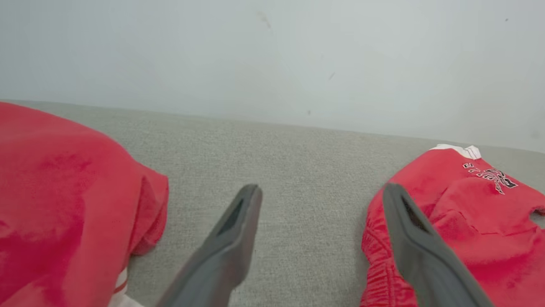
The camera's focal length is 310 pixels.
- How far into the scene is the point at (116, 23), counting from the camera (mm)? A rough figure will do.
= 493
- Depth to the point at (140, 10), please. I need it in mm. A rough figure will do.
= 488
- Ranking the point at (375, 2) and the point at (104, 198) by distance from the camera, which comes out farther?
= point at (375, 2)
- Find the distance between the point at (140, 10) and the point at (104, 198). I need it in mm. A rough figure will do.
= 429
- Please compute the straight-line distance between the point at (375, 2) and the point at (116, 23). I need it in mm. A rough figure will do.
= 435
- Depth ordering question: the point at (81, 190) in front of the point at (6, 23) relative to the camera? Yes or no?
= Yes
- The point at (81, 190) and the point at (6, 23): distance (mm)? A rough figure will do.
= 461
- Give the depth of the point at (219, 188) relative to the camera. I need it in mm. A rough figure will do.
= 242
